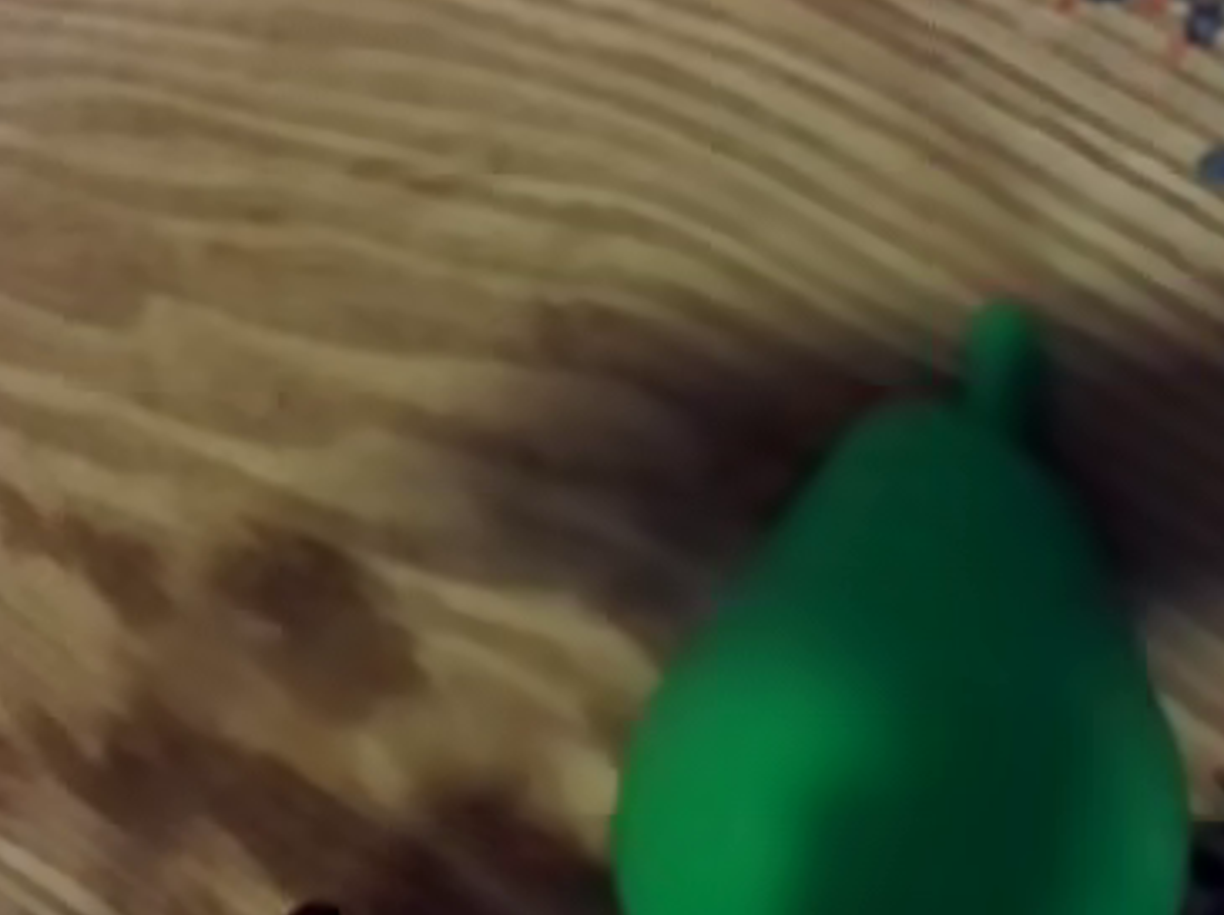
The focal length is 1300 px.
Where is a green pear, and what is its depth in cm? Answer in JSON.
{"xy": [907, 796], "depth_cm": 13.0}
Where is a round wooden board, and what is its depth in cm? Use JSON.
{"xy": [249, 460], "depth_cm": 20.2}
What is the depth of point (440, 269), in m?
0.19
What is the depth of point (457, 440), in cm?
19.3
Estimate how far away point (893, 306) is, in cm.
17.3
